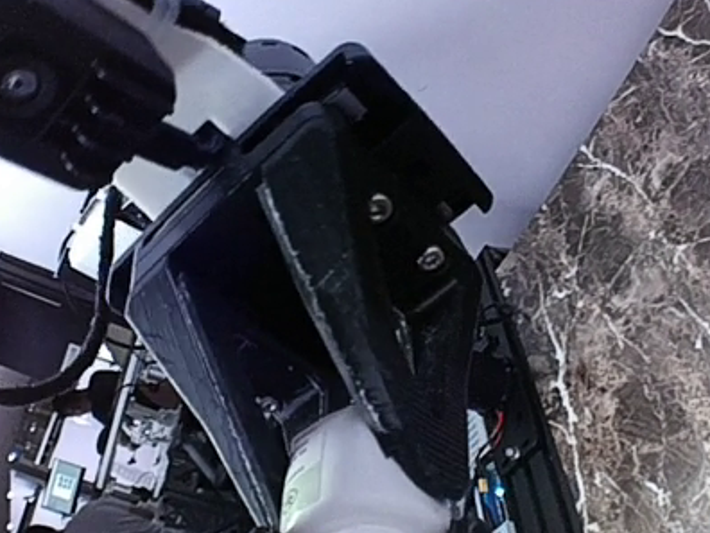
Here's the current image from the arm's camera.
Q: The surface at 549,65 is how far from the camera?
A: 0.650 m.
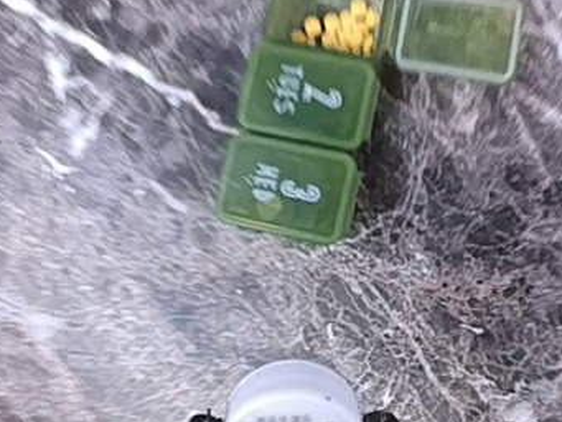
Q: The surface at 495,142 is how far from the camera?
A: 0.189 m.
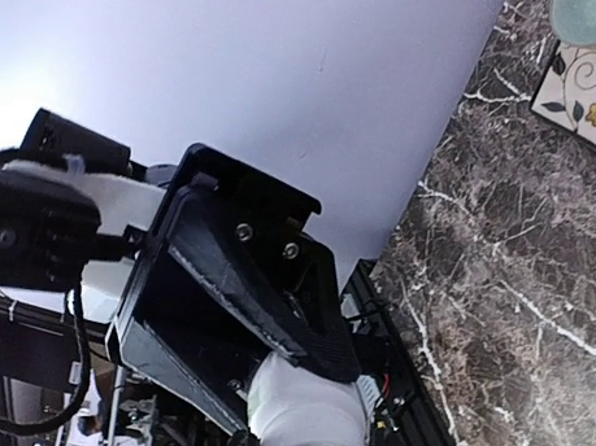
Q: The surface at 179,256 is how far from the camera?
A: 0.147 m.
